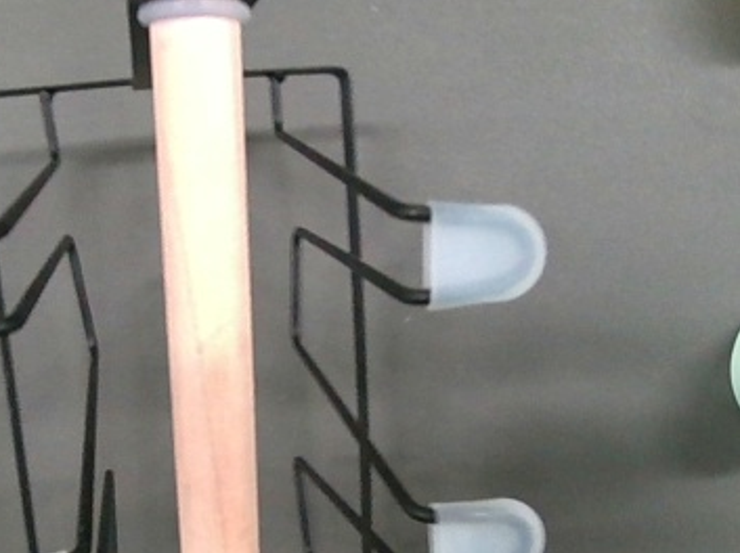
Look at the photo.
Give me the direct distance from the point at [581, 365] to the point at [468, 531].
a) 24.0 cm
b) 14.8 cm
a
From this vantage point, how far off is the point at [529, 32]?
a) 75.4 cm
b) 38.2 cm
b
Can you tell me whether the point at [682, 78] or the point at [7, 413] is closer to the camera?
a) the point at [682, 78]
b) the point at [7, 413]
b
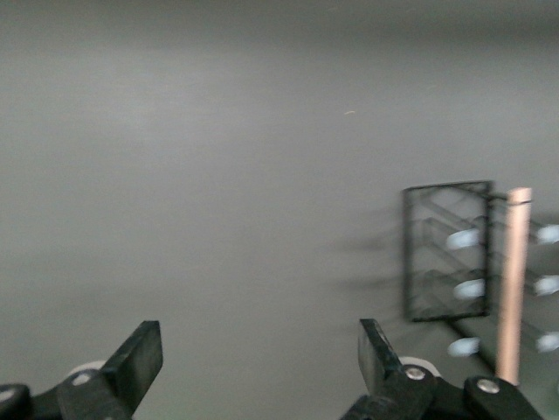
Give me the direct distance from the point at [520, 24] to the point at [152, 323].
a) 63.1 cm
b) 30.2 cm
a
From this vantage point, how far off is the point at [236, 357]?
a) 59.3 cm
b) 109.0 cm
c) 32.3 cm
d) 17.6 cm
a
Can you tell me whether the point at [141, 255] or the point at [517, 290] is closer to the camera?
a) the point at [141, 255]
b) the point at [517, 290]
b
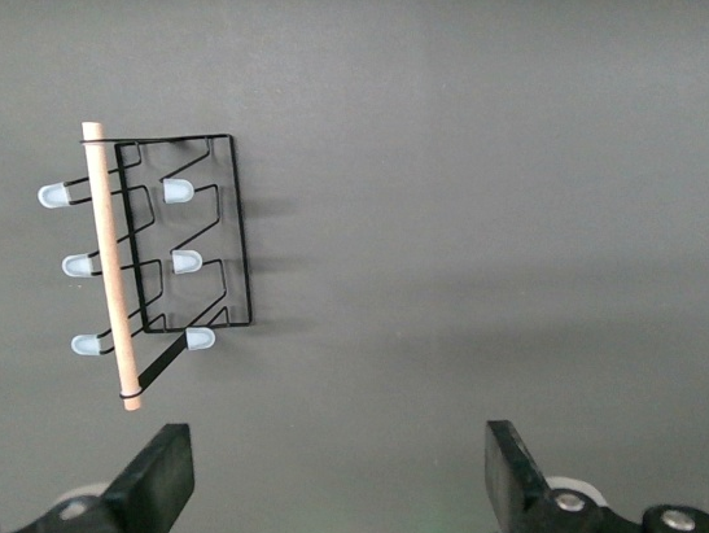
Give me the direct distance from the point at [603, 101] to the point at [490, 489].
a) 36.4 cm
b) 113.9 cm
c) 77.9 cm
d) 53.2 cm
d
From this vantage point, how far off is the point at [278, 165]?
a) 57.6 cm
b) 30.5 cm
c) 16.2 cm
a
Can you tell me whether the point at [463, 523] or the point at [70, 13] is closer to the camera?
a) the point at [463, 523]
b) the point at [70, 13]
b
